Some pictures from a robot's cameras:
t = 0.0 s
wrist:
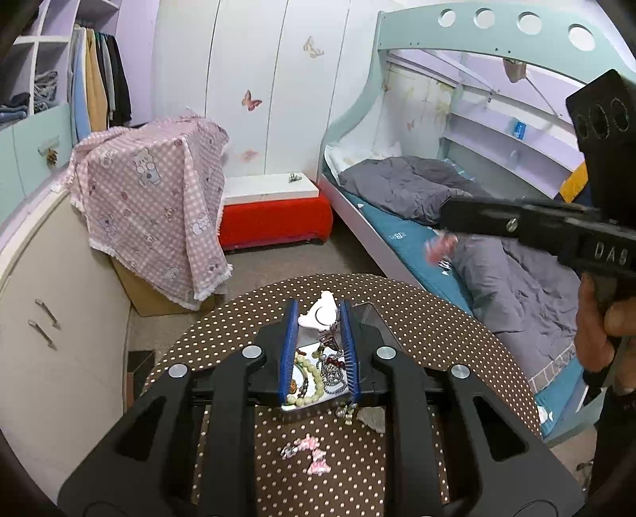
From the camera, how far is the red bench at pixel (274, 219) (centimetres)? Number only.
138.4
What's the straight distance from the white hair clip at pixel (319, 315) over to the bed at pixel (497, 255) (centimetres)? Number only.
92.0
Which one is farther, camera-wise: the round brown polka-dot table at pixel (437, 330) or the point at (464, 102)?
point at (464, 102)
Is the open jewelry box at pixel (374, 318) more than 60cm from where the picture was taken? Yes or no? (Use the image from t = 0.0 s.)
No.
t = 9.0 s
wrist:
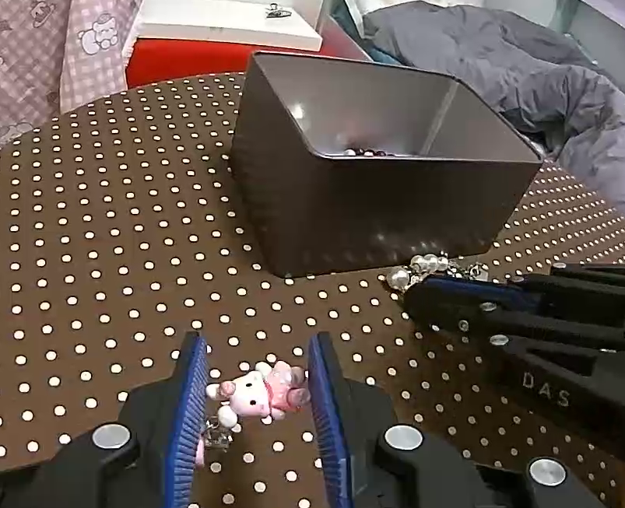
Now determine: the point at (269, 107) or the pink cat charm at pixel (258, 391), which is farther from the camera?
point at (269, 107)
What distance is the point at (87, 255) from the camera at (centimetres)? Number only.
19.3
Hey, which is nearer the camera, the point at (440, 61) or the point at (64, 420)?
point at (64, 420)
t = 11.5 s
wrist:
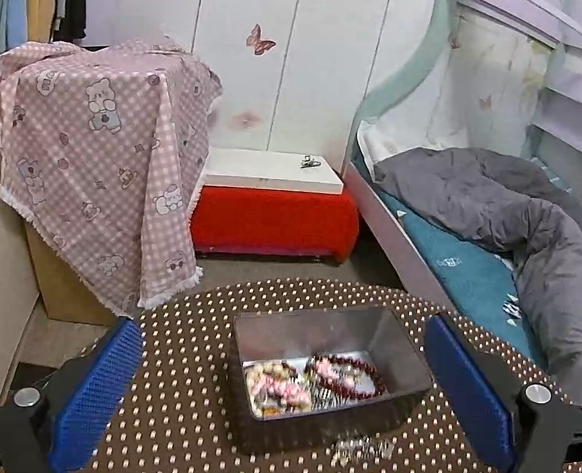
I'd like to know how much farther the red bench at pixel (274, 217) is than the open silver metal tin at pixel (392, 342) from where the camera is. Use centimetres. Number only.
114.6
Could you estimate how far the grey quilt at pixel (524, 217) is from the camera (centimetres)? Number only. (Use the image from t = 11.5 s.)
103.8
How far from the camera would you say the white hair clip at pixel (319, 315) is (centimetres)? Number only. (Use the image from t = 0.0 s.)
11.7
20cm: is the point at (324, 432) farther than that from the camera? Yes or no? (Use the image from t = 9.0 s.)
No.
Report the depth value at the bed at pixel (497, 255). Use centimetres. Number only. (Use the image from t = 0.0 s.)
74.7
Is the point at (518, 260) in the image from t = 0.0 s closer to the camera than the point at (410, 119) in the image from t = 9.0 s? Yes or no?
No.
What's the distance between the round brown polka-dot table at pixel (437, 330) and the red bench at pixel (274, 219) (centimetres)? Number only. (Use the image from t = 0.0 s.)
117.0
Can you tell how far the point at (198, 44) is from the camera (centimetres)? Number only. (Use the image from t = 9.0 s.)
121.5
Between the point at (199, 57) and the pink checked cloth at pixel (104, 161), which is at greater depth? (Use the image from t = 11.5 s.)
point at (199, 57)
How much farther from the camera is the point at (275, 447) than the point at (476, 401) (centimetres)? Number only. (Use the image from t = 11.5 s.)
16.7
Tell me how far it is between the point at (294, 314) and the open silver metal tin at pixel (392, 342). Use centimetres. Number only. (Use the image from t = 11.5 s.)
9.5
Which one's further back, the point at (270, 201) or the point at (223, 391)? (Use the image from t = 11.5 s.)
point at (270, 201)
